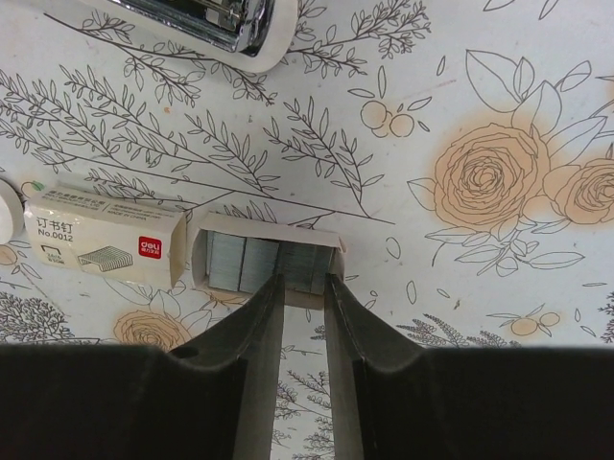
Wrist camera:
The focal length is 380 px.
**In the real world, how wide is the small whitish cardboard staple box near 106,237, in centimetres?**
Around 3.1 centimetres

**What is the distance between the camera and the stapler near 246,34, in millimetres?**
Around 103 millimetres

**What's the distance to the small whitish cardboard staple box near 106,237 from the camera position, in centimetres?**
Around 13.8 centimetres

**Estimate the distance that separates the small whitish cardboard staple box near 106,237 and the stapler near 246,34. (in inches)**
Around 3.4 inches

